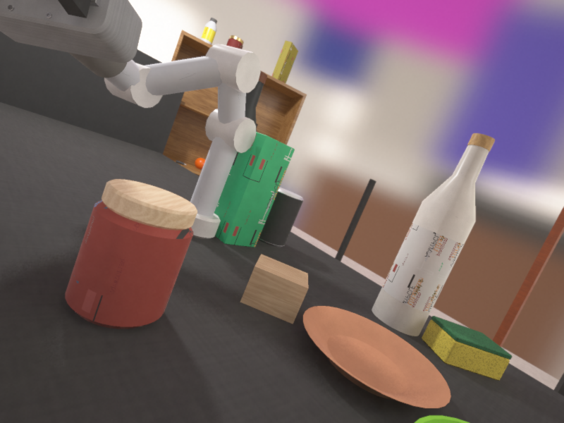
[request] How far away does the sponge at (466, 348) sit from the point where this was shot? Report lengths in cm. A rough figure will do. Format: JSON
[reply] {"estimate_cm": 43}
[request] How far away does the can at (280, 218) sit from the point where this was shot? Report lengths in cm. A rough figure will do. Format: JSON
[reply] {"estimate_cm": 65}
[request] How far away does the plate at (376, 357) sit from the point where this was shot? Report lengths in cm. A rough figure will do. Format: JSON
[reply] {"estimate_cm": 36}
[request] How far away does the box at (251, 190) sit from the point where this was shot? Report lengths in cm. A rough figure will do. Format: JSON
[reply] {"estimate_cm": 55}
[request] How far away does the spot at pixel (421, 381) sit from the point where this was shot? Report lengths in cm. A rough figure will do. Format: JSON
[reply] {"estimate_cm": 33}
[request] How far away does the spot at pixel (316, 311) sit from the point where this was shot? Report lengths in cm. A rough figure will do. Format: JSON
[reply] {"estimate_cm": 38}
